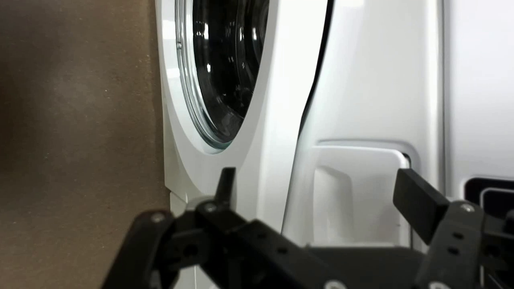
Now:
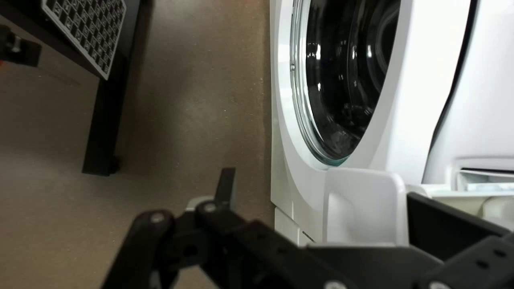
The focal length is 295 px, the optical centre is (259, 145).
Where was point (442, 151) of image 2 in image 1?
[309, 135]
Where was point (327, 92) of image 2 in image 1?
[216, 73]
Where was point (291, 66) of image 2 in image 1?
[178, 45]
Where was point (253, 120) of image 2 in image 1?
[142, 101]
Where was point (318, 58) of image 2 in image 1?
[206, 38]
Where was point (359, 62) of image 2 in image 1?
[246, 44]
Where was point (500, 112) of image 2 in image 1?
[351, 100]
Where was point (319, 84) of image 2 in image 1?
[208, 65]
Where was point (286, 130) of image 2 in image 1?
[175, 113]
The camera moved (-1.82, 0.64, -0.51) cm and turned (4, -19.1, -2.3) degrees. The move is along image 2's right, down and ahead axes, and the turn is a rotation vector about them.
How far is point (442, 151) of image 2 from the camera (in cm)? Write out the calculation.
In image 1: (309, 135)
Lens distortion: small
Corrected for the turn = (309, 135) rotated by (-4, 19.1, 2.3) degrees = (421, 160)
Parallax in x = 421 − 442 = -21 px
Pixels from centre = 421 − 259 = 162 px
Depth = (focal length × move right − pixels from centre × move ahead) / parallax = (295 × (-1.82) − 162 × (-0.51)) / (-21) = (-536.9 − (-82.62)) / (-21) = -454.28 / (-21) = 21.6 cm
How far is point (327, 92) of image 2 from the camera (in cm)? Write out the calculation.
In image 1: (216, 73)
Lens distortion: small
Corrected for the turn = (216, 73) rotated by (-4, 19.1, 2.3) degrees = (318, 94)
Parallax in x = 318 − 327 = -9 px, too small to triangulate
Estimated depth ≈ 54.3 cm
